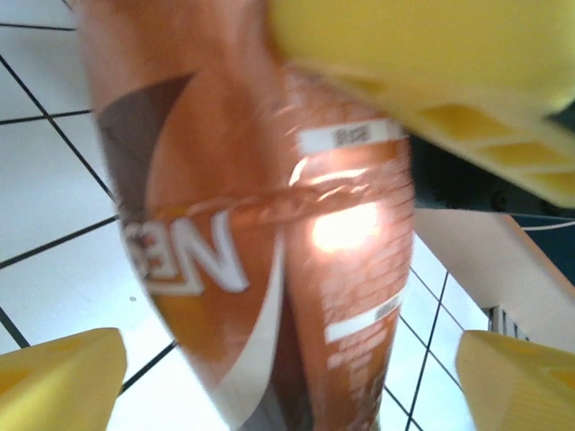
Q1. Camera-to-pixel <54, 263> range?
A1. Pixel <54, 263> sits about 22.2 centimetres away.

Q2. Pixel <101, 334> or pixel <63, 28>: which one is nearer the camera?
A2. Pixel <101, 334>, I think.

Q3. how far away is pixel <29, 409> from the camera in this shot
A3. 6.1 centimetres, roughly.

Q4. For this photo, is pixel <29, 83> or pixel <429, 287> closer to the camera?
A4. The nearer one is pixel <29, 83>.

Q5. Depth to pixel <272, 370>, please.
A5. About 6.3 centimetres from the camera.

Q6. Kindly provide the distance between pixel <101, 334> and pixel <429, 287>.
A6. Approximately 48.8 centimetres.

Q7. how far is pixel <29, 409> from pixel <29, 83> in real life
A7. Roughly 31.0 centimetres in a straight line.

